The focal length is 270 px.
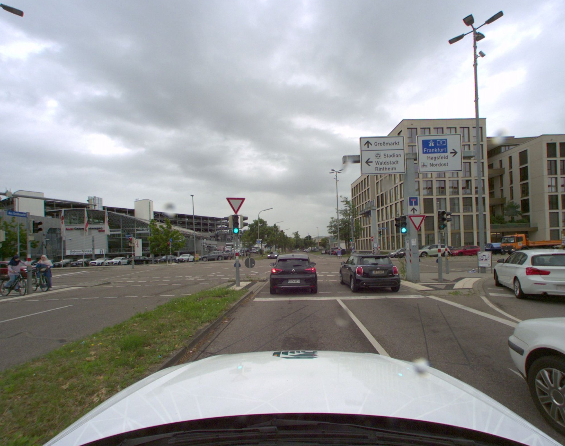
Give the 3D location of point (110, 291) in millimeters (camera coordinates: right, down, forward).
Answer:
(-7462, 2978, 11914)

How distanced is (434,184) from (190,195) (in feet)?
150

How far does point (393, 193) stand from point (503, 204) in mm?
29590

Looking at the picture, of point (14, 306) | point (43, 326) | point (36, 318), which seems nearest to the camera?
point (43, 326)

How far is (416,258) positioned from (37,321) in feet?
94.9

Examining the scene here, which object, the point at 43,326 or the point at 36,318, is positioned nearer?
the point at 43,326

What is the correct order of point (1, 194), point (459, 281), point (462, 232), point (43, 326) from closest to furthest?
point (43, 326) < point (459, 281) < point (1, 194) < point (462, 232)

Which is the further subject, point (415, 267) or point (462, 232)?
point (462, 232)

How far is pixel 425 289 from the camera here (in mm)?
9727

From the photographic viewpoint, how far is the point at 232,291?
934cm

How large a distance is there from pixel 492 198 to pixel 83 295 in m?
79.0

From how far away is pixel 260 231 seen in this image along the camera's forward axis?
53127 mm

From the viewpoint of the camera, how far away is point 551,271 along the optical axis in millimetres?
6750

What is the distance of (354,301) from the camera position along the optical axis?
775cm

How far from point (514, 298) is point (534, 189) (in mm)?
68329

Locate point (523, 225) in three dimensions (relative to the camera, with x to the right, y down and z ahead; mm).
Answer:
(51178, 527, 56462)

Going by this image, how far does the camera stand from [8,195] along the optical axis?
15.8 metres

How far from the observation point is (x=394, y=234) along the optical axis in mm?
59428

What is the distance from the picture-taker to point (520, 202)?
6032cm

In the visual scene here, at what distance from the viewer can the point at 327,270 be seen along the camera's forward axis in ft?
64.8

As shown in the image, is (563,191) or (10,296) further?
(563,191)

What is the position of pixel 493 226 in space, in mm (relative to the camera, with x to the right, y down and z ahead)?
(44526, 843, 56275)

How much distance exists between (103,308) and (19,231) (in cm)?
4943
